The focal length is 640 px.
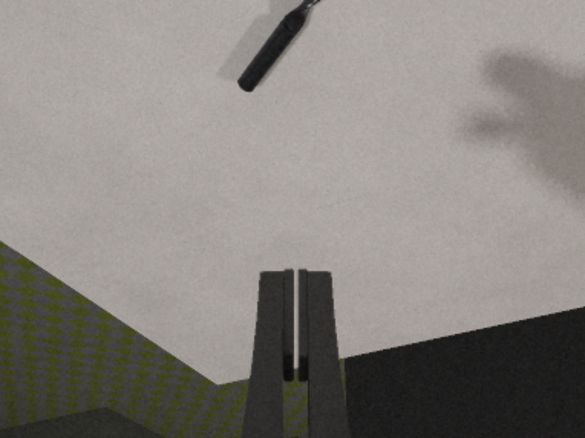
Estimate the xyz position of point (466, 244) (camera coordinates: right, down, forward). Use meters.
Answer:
(0.089, 0.012, 0.327)

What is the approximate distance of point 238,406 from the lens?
255.2 cm

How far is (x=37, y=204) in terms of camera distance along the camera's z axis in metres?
0.307

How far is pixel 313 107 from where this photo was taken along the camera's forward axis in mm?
254

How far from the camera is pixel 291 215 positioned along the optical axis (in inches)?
12.23

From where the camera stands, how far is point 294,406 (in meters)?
2.541

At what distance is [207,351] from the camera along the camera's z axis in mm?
431

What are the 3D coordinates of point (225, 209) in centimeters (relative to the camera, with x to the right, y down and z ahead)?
(-3.2, -0.5, 30.8)

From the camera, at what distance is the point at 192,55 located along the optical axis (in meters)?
0.234

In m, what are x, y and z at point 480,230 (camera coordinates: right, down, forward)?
(0.093, 0.005, 0.318)

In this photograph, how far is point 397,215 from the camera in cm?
30.9

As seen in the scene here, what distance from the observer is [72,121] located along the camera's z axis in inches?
10.32
